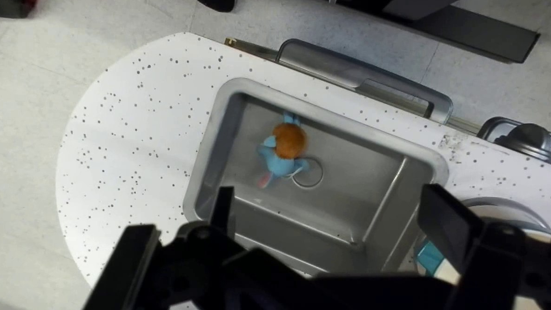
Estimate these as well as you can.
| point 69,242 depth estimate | 44.4 centimeters |
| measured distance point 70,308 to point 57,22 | 99.9 centimeters |
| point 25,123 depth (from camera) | 109.5 centimeters |
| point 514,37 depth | 79.0 centimeters |
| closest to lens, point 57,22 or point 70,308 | Point 57,22 |
